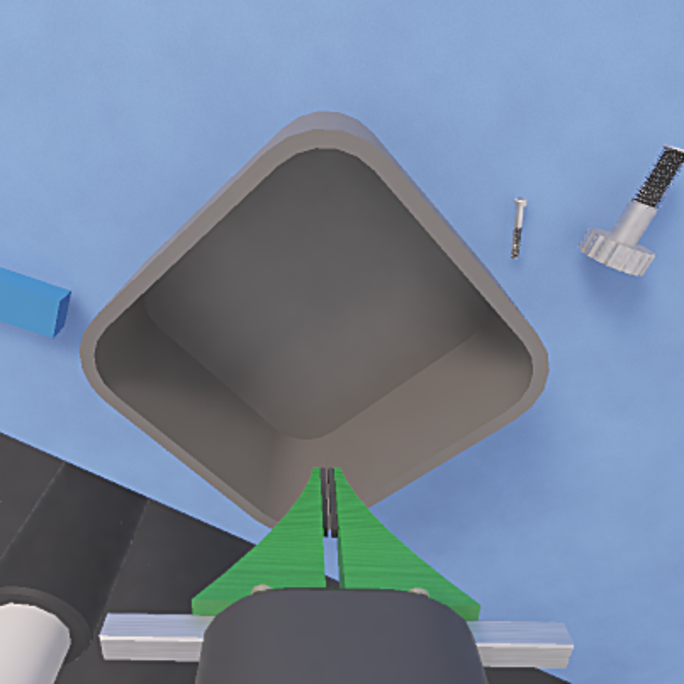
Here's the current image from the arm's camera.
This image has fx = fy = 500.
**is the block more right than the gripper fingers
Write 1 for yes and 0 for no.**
0

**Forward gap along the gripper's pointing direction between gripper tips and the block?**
About 10 centimetres.

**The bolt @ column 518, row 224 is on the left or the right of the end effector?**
Right.

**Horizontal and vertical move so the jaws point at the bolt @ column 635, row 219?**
Right 14 centimetres, up 7 centimetres.

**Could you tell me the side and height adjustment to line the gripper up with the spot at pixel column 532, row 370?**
Right 8 centimetres, up 1 centimetre.

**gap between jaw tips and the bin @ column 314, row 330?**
About 10 centimetres.

